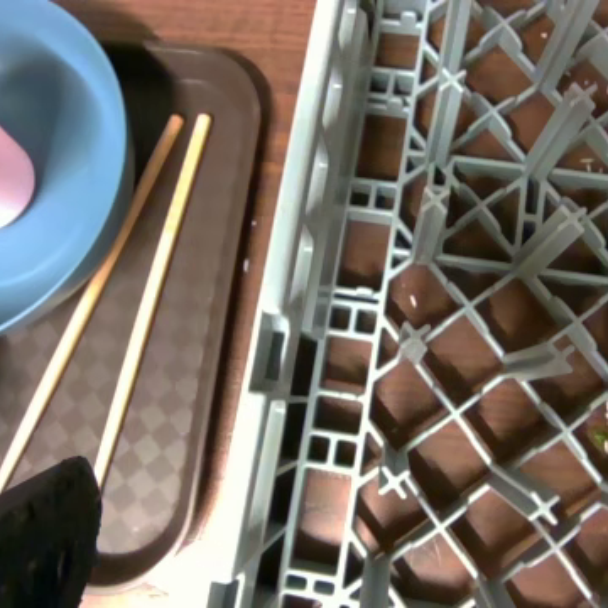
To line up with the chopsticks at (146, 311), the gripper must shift left.
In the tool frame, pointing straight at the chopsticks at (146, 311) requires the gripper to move down.
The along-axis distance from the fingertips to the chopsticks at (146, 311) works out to 20.2 centimeters.
